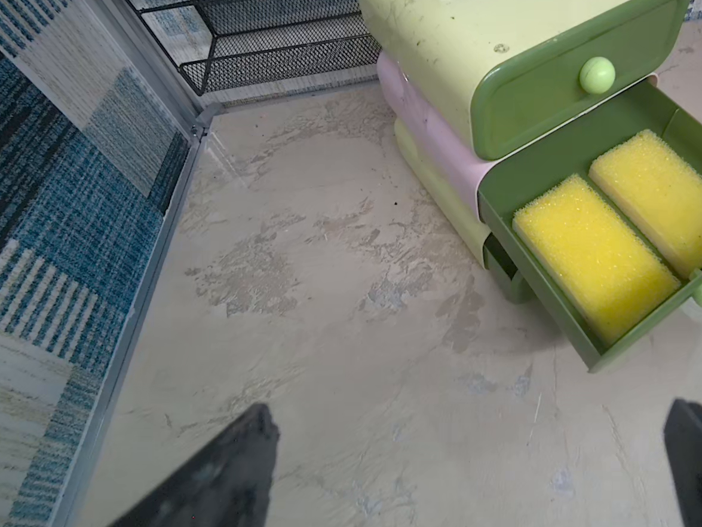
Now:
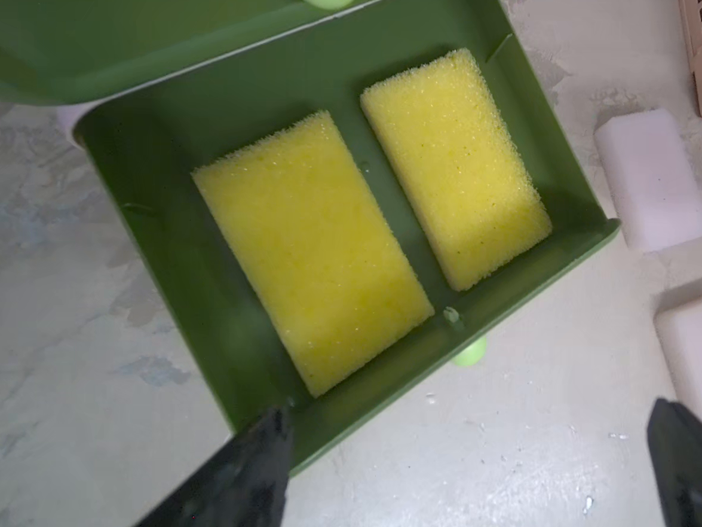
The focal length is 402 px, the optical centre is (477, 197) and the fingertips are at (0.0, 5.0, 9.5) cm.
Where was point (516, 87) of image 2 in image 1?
[690, 142]
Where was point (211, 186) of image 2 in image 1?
[526, 219]
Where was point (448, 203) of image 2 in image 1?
[668, 215]
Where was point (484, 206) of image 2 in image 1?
[693, 214]
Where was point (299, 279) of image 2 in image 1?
[587, 265]
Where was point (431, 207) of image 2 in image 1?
[657, 219]
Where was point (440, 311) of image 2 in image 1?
[686, 280]
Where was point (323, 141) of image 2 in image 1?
[579, 189]
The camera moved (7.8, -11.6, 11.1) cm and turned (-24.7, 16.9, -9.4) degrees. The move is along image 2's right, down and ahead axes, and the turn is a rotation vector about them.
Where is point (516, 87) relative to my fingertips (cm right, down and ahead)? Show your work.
In image 1: (690, 142)
Lens distortion: small
With the camera's turn undone = (690, 142) rotated by (24.7, -16.9, 9.4) degrees = (594, -10)
Disparity in y = -10 - 87 = -97 px
Pixels from centre = -10 - 197 = -207 px
Depth = (focal length × move down - pixels from centre × move ahead) / disparity = (402 × (-11.6) - (-207) × 11.1) / (-97) = (-4663.2 - (-2297.7)) / (-97) = -2365.5 / (-97) = 24.4 cm
Right of the camera ≈ 2.4 cm
Down from the camera ≈ -6.3 cm
Offset = (right, down, depth) - fingertips = (2.4, -6.3, 24.4) - (0.0, 5.0, 9.5) = (2.4, -11.3, 14.9) cm
Between the fingers? no
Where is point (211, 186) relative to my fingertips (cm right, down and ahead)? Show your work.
In image 1: (526, 219)
Lens distortion: small
With the camera's turn undone = (526, 219) rotated by (24.7, -16.9, 9.4) degrees = (415, 35)
Disparity in x = 415 - 211 = 204 px
Pixels from centre = 415 - 477 = -62 px
Depth = (focal length × move right - pixels from centre × move ahead) / disparity = (402 × 7.8 - (-62) × 11.1) / 204 = (3135.6 - (-688.2)) / 204 = 3823.8 / 204 = 18.7 cm
Right of the camera = (x - centre x) × depth / focal length = (211 - 477) × 18.7 / 402 = -12.4 cm
Down from the camera = (y - centre y) × depth / focal length = (186 - 197) × 18.7 / 402 = -0.5 cm
Offset = (right, down, depth) - fingertips = (-12.4, -0.5, 18.7) - (0.0, 5.0, 9.5) = (-12.4, -5.5, 9.2) cm
Between the fingers? no
